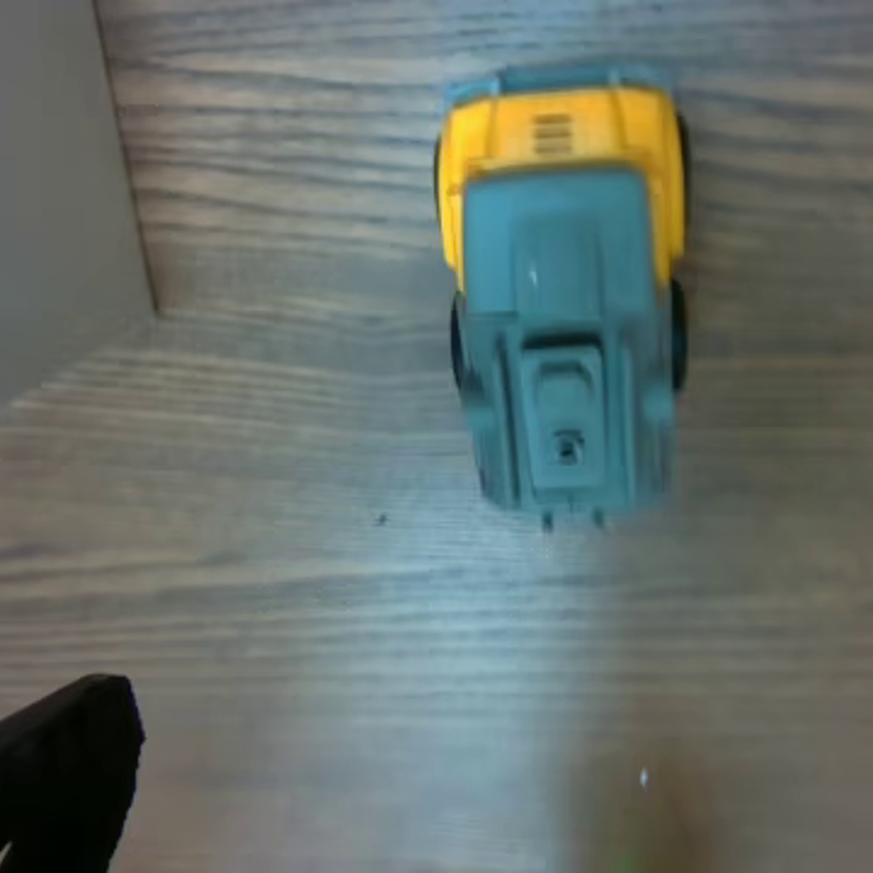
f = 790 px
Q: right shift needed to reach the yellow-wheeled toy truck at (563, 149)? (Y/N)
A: Y
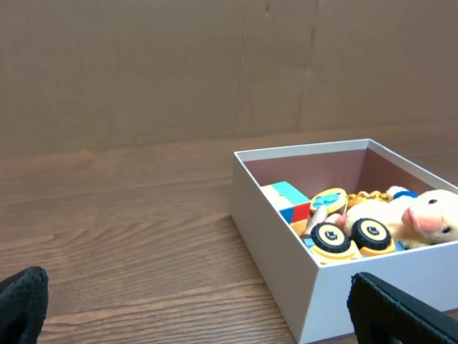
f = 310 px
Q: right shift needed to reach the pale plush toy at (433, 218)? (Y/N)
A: Y
